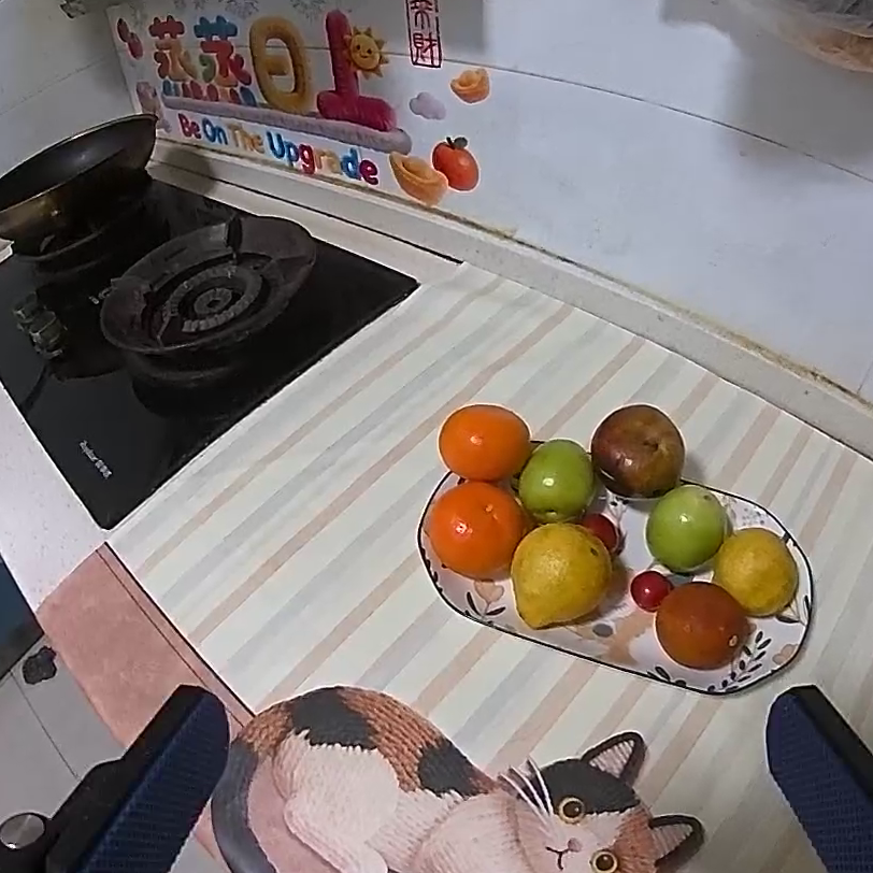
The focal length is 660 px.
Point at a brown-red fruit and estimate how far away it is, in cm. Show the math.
Location: (638, 451)
Opposite edges: (617, 409), (661, 497)
Apparent span = sqrt((661 - 617)^2 + (497 - 409)^2) = 98 px
Actual span: about 6.4 cm
Distance = focal length * actual span / apparent span = 660 * 6.4 / 98 = 43.1 cm
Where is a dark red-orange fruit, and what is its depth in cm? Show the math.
Location: (702, 625)
Opposite edges: (677, 661), (723, 589)
Apparent span = sqrt((723 - 677)^2 + (661 - 589)^2) = 85 px
Actual span: about 5.1 cm
Distance = focal length * actual span / apparent span = 660 * 5.1 / 85 = 39.6 cm
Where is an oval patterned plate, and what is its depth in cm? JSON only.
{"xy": [759, 668], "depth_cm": 38.4}
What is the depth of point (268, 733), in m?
0.390
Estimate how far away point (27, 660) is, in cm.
120.6
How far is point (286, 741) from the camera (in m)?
0.388
